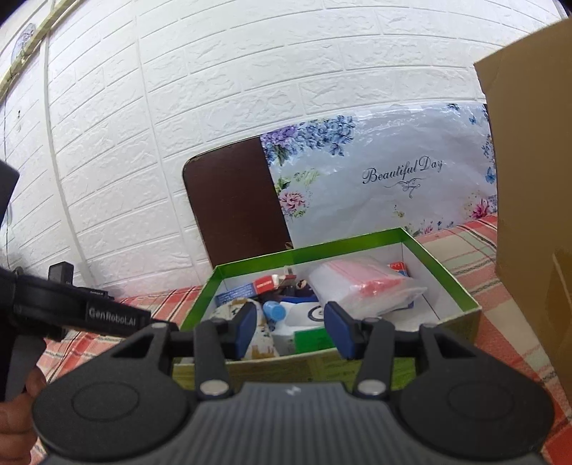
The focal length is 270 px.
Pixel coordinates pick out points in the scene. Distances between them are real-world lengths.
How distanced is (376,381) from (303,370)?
5.68 inches

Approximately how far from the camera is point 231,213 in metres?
0.49

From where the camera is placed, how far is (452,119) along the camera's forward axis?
420mm

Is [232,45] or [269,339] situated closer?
[269,339]

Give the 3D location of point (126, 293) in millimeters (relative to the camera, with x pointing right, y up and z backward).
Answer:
(-426, -119, -579)

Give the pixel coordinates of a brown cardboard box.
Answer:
(529, 179)

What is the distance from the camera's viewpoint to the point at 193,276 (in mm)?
559

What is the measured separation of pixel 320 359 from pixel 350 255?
0.707ft

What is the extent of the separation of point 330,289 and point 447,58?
1.819 ft

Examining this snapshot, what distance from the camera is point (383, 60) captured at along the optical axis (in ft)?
1.34

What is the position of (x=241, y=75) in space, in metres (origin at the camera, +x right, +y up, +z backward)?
(-0.097, 0.327, -0.424)

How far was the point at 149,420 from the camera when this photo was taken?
0.04 meters

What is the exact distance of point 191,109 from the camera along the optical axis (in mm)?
445

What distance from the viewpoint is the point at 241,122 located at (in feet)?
1.50

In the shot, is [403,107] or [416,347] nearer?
[416,347]

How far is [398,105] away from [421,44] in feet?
0.56

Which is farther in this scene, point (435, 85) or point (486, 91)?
point (435, 85)

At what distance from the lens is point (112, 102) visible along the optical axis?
427 millimetres
